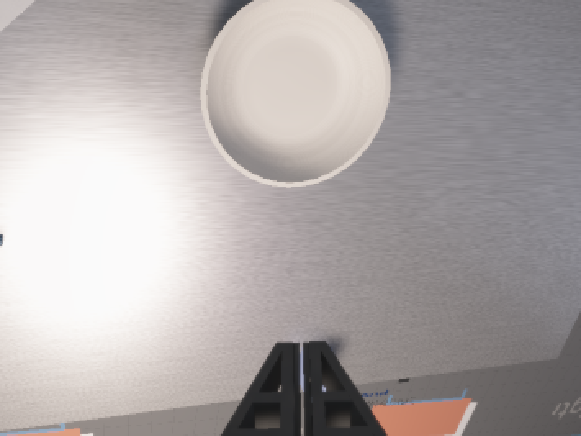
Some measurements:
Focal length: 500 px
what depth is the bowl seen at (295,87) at around 11.3 in
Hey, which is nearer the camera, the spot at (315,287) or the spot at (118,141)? the spot at (118,141)
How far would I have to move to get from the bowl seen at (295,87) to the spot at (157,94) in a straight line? around 2.9 in
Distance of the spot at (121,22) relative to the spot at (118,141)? around 2.4 in
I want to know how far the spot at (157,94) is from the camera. around 10.8 in
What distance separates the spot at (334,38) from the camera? around 10.9 in
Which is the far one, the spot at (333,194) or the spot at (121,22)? the spot at (333,194)
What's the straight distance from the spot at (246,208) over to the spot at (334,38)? around 4.4 in
